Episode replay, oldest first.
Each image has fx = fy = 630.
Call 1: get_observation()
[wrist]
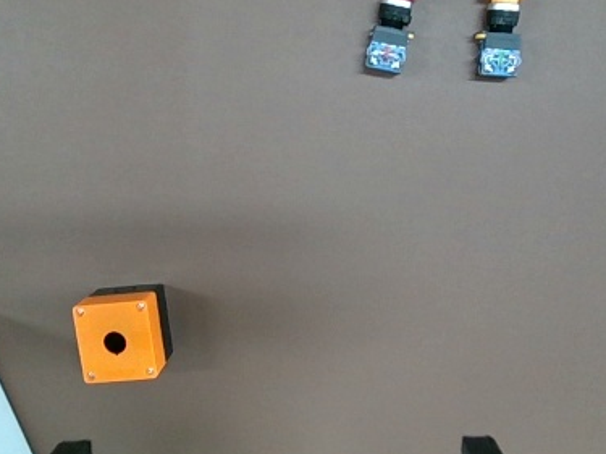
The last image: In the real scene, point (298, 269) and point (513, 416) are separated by 10.8 inches, point to point.
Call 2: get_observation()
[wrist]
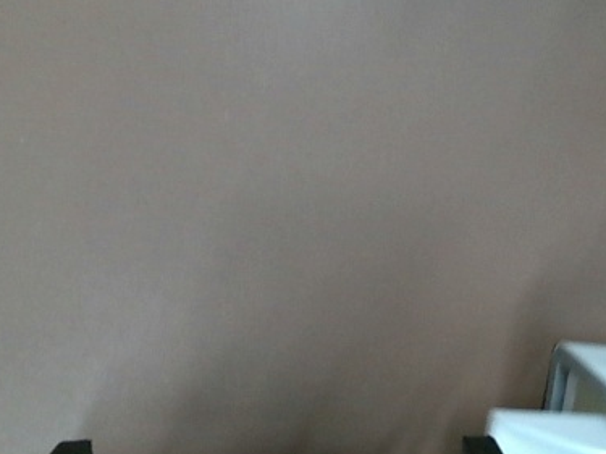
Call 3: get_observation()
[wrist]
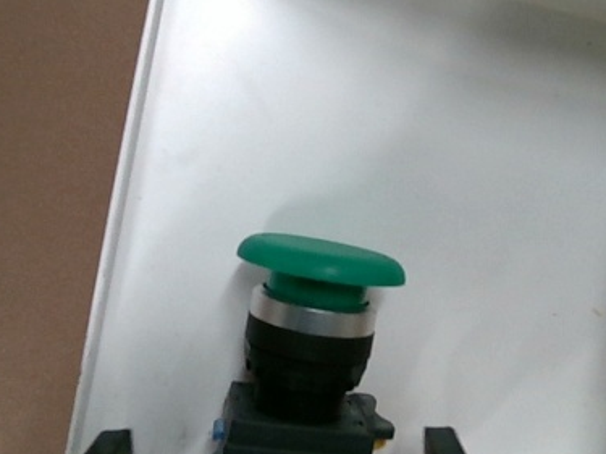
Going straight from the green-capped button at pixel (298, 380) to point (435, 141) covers 2.9 inches.
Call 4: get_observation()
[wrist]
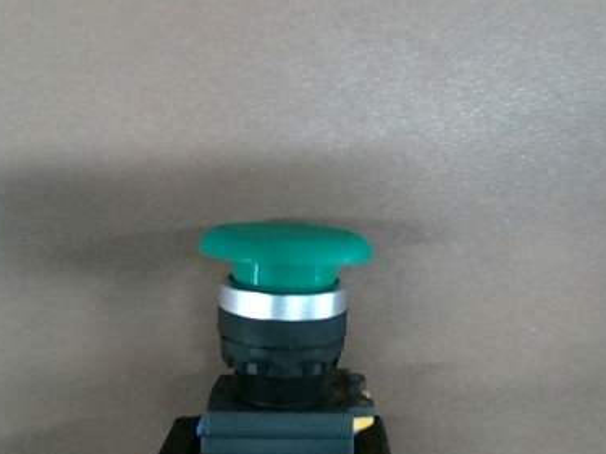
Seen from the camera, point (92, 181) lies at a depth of 6.2 inches.
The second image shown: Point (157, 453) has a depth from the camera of 17.2 inches.
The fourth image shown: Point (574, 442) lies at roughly 6.4 inches from the camera.
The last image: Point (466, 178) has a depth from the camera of 6.2 inches.
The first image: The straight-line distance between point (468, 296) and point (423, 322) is 2.0 inches.
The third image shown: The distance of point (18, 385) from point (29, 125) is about 3.8 inches.
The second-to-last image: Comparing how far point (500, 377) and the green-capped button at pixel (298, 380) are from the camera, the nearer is the green-capped button at pixel (298, 380).
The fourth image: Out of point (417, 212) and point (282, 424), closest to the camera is point (282, 424).
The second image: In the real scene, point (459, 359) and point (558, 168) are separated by 5.5 inches, point to point.
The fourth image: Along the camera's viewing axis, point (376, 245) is 6.2 inches out.
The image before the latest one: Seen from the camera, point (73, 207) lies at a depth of 9.3 inches.
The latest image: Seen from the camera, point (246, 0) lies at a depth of 6.0 inches.
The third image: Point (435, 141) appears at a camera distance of 6.6 inches.
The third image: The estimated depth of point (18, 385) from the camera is 9.3 inches.
